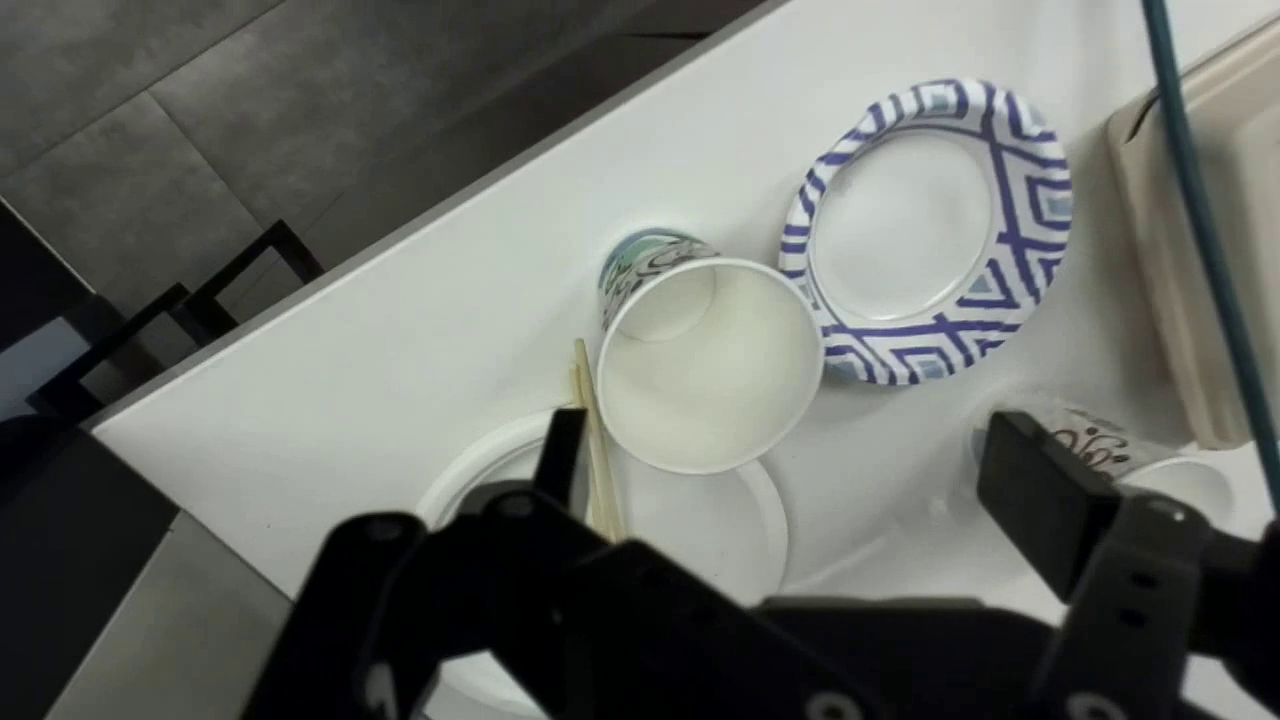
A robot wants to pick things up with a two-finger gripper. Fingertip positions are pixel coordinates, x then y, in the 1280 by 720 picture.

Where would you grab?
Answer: [[576, 275], [654, 308]]

